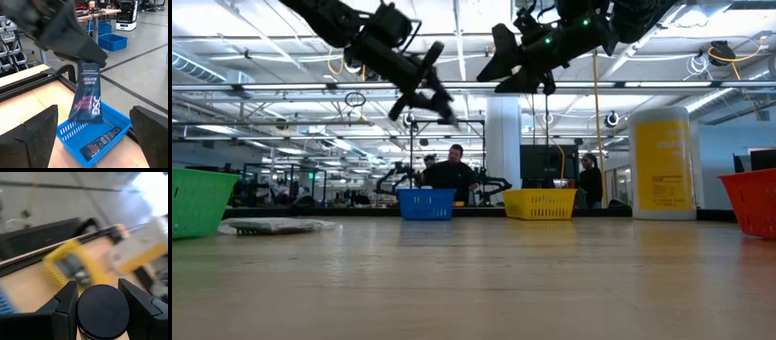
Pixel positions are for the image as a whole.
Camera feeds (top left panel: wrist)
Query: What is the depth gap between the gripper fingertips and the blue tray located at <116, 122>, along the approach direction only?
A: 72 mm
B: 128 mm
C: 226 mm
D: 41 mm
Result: C
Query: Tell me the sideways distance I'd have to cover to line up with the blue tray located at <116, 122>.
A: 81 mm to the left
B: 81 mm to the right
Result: B
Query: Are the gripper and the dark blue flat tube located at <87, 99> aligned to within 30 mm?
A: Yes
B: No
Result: A
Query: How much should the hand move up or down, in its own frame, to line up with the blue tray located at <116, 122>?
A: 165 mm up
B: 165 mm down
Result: B
